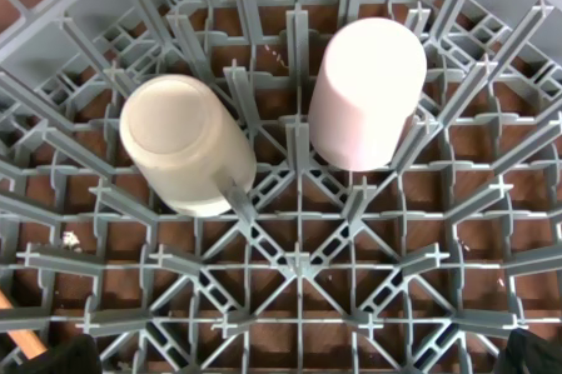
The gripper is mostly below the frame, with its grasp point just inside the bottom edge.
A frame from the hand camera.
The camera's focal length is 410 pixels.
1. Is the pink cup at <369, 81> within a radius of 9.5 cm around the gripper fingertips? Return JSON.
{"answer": false}
